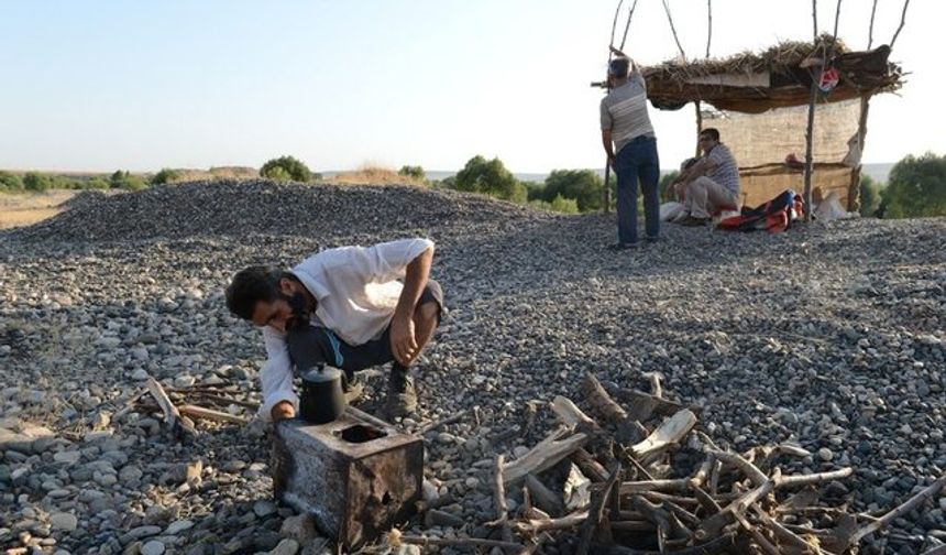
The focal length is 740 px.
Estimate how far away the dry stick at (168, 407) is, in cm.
335.2
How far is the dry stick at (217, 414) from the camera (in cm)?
338.7
